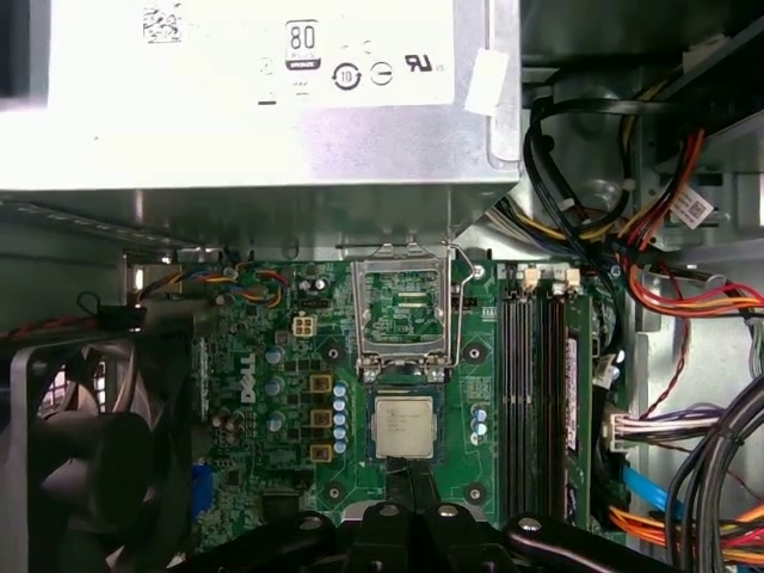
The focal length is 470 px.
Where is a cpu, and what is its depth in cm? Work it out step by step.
Location: (405, 427)
Edge pixels: (371, 425), (436, 427)
Apparent size = √((436 - 371)² + (427 - 425)²) = 65 px
True size ≈ 3.4 cm
Distance from the camera = focal length × true size / apparent size = 470 × 3.4 / 65 = 24.6 cm
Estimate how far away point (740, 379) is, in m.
0.261
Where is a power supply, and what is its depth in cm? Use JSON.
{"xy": [240, 97], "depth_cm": 11.2}
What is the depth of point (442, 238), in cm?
22.9
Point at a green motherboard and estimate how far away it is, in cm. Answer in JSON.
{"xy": [276, 479], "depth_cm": 25.6}
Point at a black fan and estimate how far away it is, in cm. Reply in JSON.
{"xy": [72, 443], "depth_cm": 14.6}
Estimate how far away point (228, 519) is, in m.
0.256
